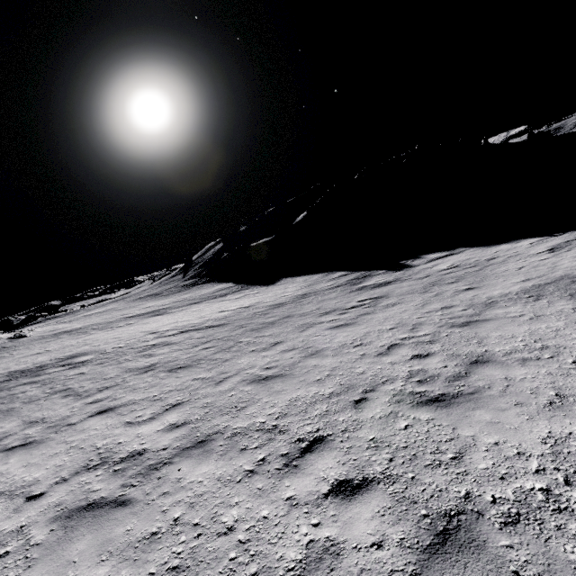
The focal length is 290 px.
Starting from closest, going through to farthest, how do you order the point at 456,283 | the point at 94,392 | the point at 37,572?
1. the point at 37,572
2. the point at 94,392
3. the point at 456,283

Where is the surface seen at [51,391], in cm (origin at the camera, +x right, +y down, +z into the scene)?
(-865, 381, 1055)

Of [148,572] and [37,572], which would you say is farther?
[37,572]

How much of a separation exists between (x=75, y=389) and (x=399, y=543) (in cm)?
1147

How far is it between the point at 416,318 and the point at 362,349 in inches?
113

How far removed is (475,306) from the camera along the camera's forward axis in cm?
959

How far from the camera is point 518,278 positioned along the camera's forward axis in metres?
11.2

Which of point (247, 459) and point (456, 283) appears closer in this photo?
point (247, 459)

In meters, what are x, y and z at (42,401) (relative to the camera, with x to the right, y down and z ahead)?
(-8.25, 3.83, 9.69)

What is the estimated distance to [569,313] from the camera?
7387mm

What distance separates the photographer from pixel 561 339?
6.21m

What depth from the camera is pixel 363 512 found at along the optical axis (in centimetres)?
330

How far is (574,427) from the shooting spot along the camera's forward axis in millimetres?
3816

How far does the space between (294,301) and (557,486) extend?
15344 millimetres

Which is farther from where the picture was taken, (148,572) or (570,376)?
(570,376)

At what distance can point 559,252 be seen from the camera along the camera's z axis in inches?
517

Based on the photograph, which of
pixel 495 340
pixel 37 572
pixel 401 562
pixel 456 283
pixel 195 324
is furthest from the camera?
pixel 195 324

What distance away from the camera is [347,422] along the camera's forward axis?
5.01 m

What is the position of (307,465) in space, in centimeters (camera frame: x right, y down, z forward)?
(28, 260, 421)

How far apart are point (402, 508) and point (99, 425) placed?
23.2 feet

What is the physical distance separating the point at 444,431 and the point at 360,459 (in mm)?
1339

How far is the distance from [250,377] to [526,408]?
5864 millimetres

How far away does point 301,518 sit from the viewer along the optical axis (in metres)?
3.39
